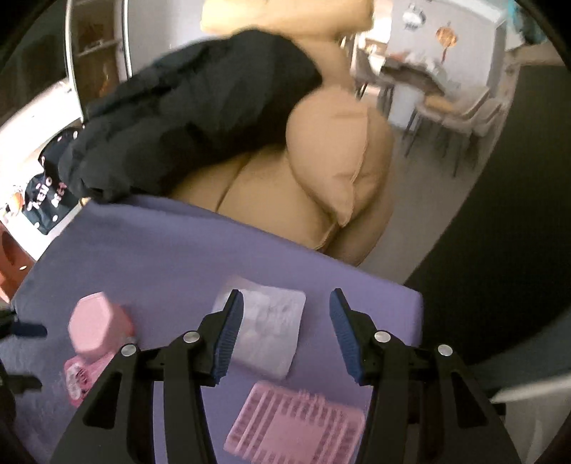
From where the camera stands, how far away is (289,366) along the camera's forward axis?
14.7 centimetres

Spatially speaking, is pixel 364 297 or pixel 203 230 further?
pixel 203 230

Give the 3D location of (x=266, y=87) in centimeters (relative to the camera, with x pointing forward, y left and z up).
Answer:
(33.8, 3.7, 28.2)

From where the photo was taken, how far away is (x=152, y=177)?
0.28 m

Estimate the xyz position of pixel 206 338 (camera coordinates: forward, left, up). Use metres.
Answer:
(0.077, 0.031, -0.039)

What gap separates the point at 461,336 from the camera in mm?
223

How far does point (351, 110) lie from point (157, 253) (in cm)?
30.2

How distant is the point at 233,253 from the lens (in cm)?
21.7

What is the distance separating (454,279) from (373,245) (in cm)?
22.7

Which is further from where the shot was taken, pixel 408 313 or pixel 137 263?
pixel 137 263

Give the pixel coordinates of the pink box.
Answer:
(93, 321)

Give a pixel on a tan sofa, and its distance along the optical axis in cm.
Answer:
(314, 185), 27.8 cm

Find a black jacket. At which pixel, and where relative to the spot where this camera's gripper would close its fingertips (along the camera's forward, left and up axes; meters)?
[186,117], offset (0.164, 0.164, 0.235)

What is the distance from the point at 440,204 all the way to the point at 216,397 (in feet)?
5.10

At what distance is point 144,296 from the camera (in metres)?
0.18

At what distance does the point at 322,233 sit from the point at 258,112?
0.24m

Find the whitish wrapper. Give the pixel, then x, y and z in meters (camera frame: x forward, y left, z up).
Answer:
(266, 332), at (0.162, 0.016, -0.072)

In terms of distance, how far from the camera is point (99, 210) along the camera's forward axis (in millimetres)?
272

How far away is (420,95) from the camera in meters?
1.54

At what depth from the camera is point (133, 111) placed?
0.33 metres

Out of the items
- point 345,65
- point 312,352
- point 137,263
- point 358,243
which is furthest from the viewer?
point 345,65
